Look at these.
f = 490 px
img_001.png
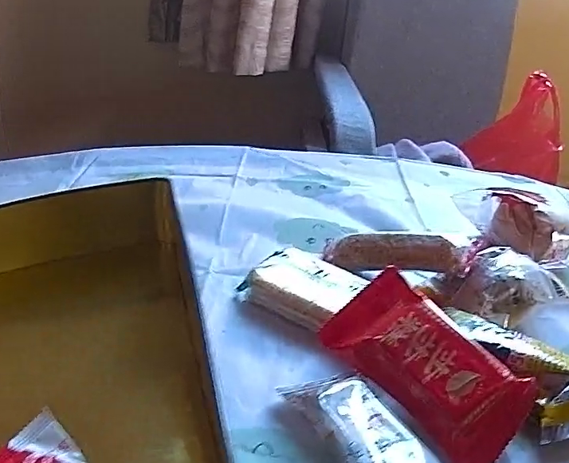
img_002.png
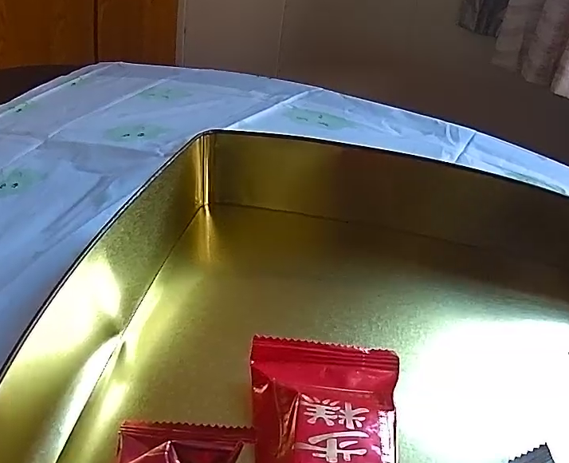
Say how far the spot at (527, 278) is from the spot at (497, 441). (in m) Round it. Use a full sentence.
Measured in 3D, the distance from the spot at (527, 278) to the spot at (497, 441) is 0.13m.
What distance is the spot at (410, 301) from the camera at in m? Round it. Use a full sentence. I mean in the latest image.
From where the picture was taken, the spot at (410, 301) is about 0.25m away.
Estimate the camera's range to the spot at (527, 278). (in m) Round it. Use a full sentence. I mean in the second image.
The distance between the lens and the spot at (527, 278) is 0.27m.
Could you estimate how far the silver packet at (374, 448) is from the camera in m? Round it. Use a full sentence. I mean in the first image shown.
The silver packet at (374, 448) has a depth from the camera of 0.19m.
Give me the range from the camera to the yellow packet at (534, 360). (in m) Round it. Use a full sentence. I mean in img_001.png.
Looking through the camera, the yellow packet at (534, 360) is about 0.23m away.
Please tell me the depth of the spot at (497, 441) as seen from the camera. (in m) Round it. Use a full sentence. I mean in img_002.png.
The estimated depth of the spot at (497, 441) from the camera is 0.18m.
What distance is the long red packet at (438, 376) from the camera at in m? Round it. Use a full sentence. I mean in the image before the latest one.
The camera depth at the long red packet at (438, 376) is 0.22m.
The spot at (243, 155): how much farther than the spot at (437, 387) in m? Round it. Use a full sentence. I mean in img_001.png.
The depth offset of the spot at (243, 155) relative to the spot at (437, 387) is 0.30m.
